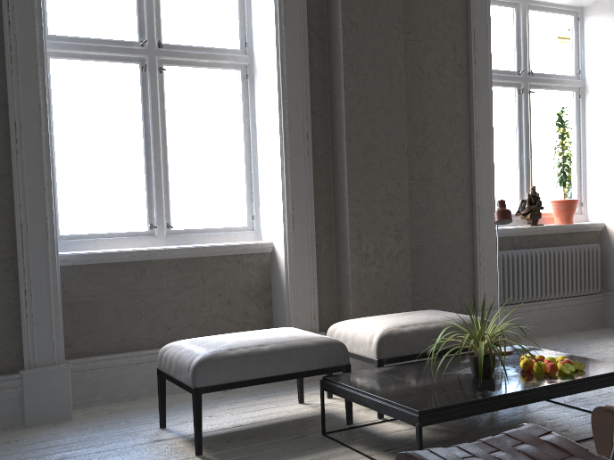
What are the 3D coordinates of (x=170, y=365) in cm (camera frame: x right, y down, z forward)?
(-67, 67, 395)

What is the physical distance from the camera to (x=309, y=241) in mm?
5101

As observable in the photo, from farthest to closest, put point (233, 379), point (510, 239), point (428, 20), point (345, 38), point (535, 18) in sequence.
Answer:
point (535, 18), point (510, 239), point (428, 20), point (345, 38), point (233, 379)

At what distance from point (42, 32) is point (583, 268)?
442 centimetres

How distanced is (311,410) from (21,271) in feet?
5.63

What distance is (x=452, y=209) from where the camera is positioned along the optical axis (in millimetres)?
5647

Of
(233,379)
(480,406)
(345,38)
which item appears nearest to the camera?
(480,406)

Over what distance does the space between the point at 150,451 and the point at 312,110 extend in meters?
2.40

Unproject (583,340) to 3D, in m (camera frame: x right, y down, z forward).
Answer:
(2.15, 0.87, 5.99)

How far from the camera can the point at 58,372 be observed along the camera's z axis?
4401mm

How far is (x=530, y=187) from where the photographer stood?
21.2 ft

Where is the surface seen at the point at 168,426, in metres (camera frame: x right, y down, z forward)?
(-0.72, 1.03, 4.19)

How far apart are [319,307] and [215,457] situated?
1713mm

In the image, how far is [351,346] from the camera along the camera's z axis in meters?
4.33

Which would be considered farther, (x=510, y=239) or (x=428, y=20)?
(x=510, y=239)

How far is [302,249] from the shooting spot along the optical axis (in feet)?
16.7

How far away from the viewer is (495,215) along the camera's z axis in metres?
4.06

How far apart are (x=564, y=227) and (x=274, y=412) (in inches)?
127

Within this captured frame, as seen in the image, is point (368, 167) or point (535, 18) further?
point (535, 18)

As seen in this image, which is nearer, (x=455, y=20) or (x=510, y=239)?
(x=455, y=20)

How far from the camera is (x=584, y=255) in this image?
6419mm

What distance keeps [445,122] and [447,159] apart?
26 centimetres

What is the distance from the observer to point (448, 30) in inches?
221
